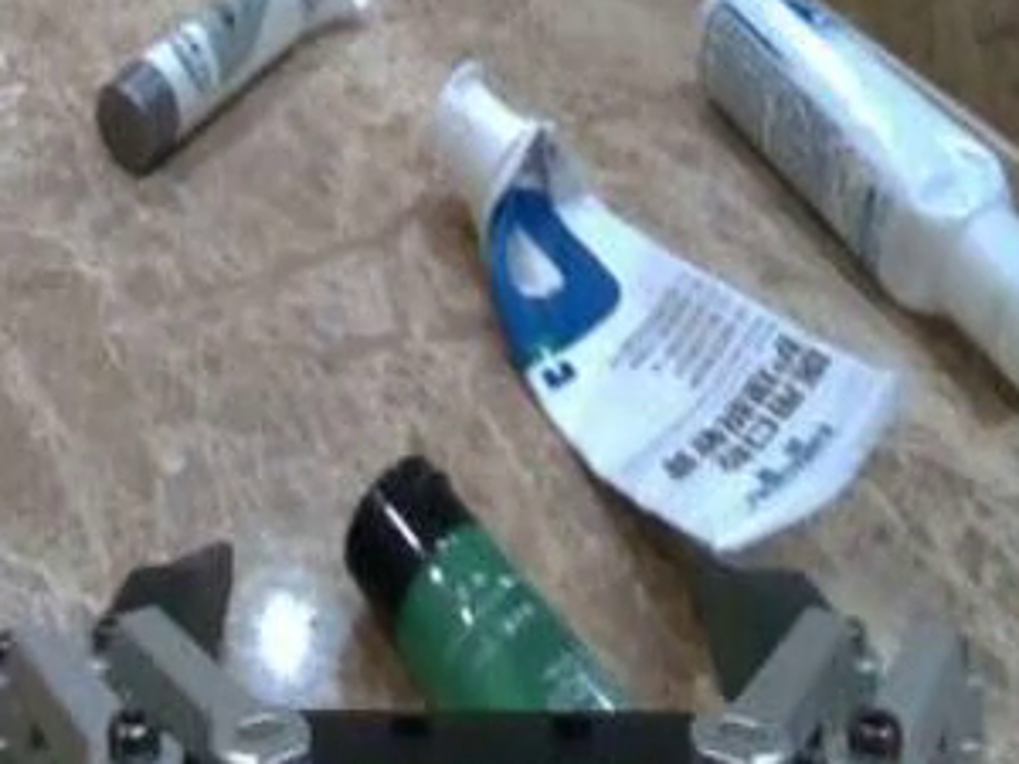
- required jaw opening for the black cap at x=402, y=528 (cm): 1.7
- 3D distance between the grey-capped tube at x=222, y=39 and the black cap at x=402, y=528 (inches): 6.2
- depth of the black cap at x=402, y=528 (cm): 21.7
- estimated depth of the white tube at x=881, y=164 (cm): 31.0
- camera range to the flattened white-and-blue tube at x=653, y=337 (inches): 10.9
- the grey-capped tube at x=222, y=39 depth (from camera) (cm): 33.6
